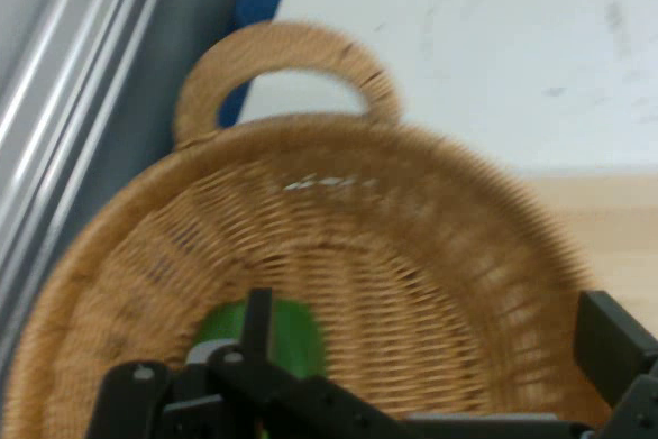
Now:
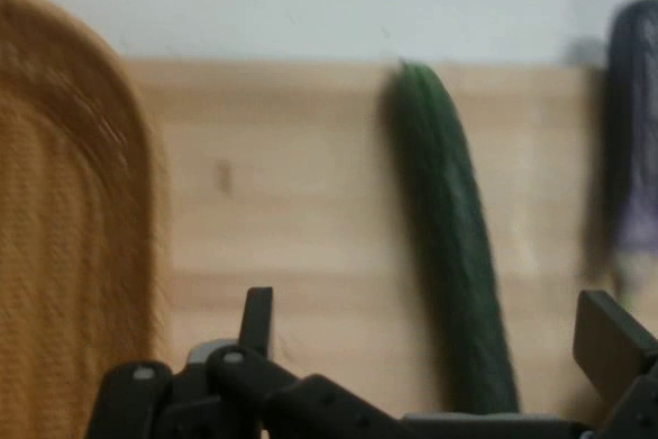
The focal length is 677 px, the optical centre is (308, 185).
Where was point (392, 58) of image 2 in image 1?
out of view
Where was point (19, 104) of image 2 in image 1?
[369, 239]
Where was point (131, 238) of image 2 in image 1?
[535, 399]
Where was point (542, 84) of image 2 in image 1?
out of view
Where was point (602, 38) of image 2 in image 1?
out of view
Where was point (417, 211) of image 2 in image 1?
out of view
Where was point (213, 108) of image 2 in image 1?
[584, 231]
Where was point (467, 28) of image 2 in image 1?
out of view
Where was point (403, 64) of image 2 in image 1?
out of view
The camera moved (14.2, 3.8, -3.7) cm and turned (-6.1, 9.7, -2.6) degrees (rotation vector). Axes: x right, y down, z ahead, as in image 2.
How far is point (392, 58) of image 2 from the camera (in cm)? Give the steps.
Match in image 1: out of view, so can't triangulate
Depth ≈ 44.8 cm
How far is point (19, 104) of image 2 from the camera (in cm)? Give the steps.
Match in image 1: (369, 239)
Lens distortion: small
Without the rotation = (369, 239) rotated by (6.1, -9.7, 2.6) degrees = (253, 167)
Parallax in x = 253 − 19 = 234 px
Pixels from centre = 253 − 308 = -55 px
Depth = (focal length × move right − pixels from centre × move ahead) ÷ parallax = (677 × 14.2 − (-55) × (-3.7)) ÷ 234 = (9613.4 − 203.5) ÷ 234 = 9409.9 ÷ 234 = 40.2 cm
